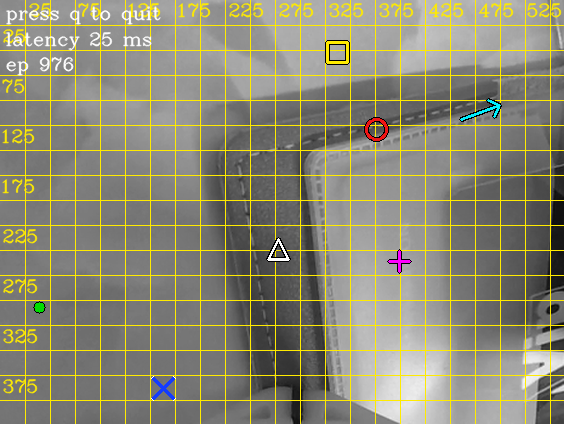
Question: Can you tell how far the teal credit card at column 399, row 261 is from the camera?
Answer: roughly 88 mm

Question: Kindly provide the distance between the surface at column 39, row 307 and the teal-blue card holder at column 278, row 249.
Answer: roughly 38 mm

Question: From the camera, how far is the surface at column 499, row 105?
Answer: roughly 92 mm

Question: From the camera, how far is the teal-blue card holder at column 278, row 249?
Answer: roughly 82 mm

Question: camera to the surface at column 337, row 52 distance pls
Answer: roughly 83 mm

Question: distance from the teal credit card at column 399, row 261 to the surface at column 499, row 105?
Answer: roughly 36 mm

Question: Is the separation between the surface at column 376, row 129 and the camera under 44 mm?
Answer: nope

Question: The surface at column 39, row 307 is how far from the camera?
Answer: roughly 72 mm

